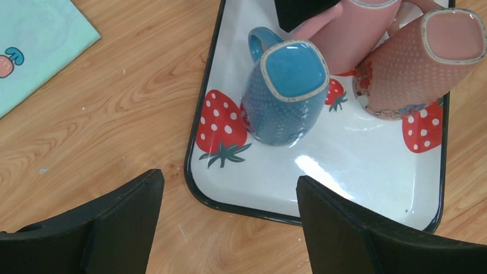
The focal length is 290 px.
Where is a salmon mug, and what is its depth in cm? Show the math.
Location: (419, 60)
Endpoints: (388, 39), (455, 85)
Apparent size = sqrt((455 - 388)^2 + (85 - 39)^2) = 81 px
True size ≈ 6.8 cm
Distance = focal length * true size / apparent size = 290 * 6.8 / 81 = 24.3 cm
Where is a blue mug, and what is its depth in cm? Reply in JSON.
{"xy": [288, 93], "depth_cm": 20.9}
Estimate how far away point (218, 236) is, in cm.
30.2
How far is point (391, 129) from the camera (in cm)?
31.4
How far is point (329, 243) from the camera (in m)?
0.098
